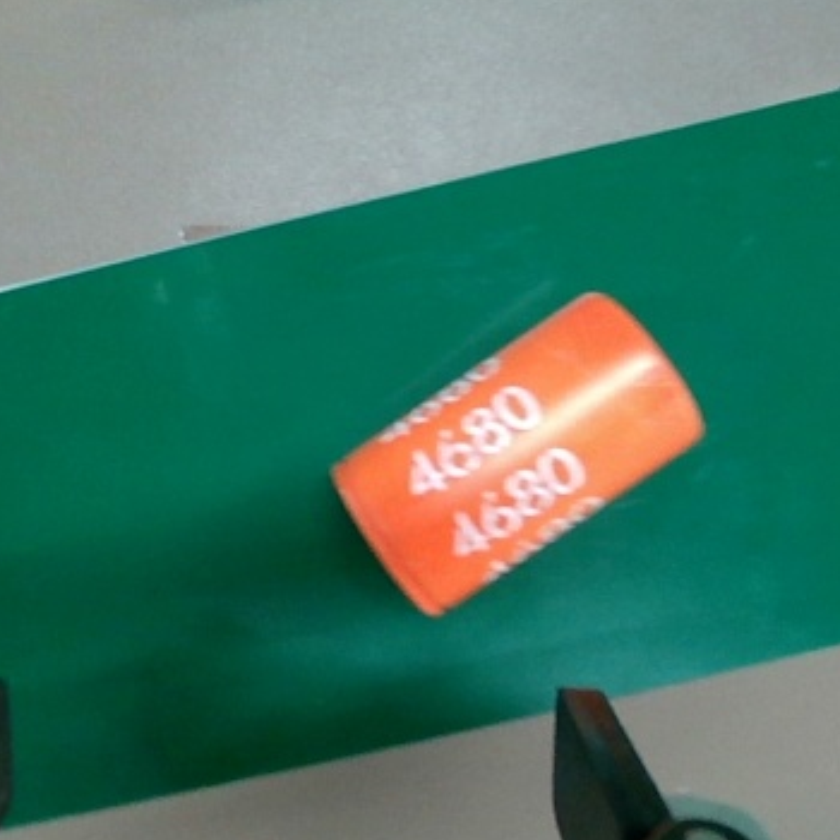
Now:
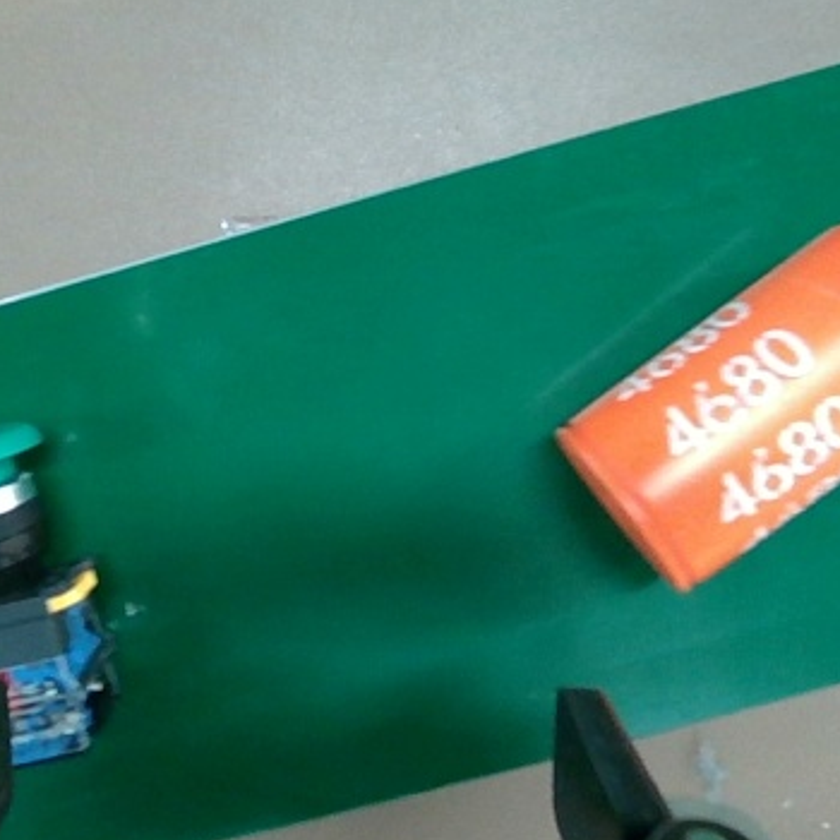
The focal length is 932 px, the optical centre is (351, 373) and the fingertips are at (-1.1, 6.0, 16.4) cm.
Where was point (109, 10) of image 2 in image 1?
[81, 28]
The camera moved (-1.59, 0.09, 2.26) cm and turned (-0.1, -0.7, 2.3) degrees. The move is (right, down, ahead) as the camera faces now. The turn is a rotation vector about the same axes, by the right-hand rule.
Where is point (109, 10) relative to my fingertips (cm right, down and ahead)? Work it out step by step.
In image 1: (81, 28)
Lens distortion: small
Corrected for the turn = (81, 28) rotated by (0.1, 0.7, -2.3) degrees = (80, 38)
Shift in x = 80 - 109 = -29 px
Pixels from centre = 80 - 351 = -271 px
Depth = (focal length · move right - pixels from centre · move ahead) / shift = (932 · (-1.59) - (-271) · 2.26) / (-29) = (-1481.88 - (-612.46)) / (-29) = -869.42 / (-29) = 30.0 cm
Right of the camera = (x - centre x) · depth / focal length = (109 - 351) · 30.0 / 932 = -7.8 cm
Down from the camera = (y - centre y) · depth / focal length = (10 - 373) · 30.0 / 932 = -11.7 cm
From the fingertips = (right, down, depth) - fingertips = (-7.8, -11.7, 30.0) - (-1.1, 6.0, 16.4) = (-6.7, -17.7, 13.6) cm
Between the fingers? no
